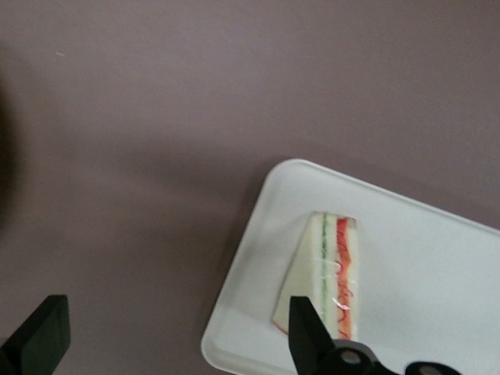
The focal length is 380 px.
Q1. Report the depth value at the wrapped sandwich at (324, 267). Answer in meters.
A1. 0.369 m, roughly.

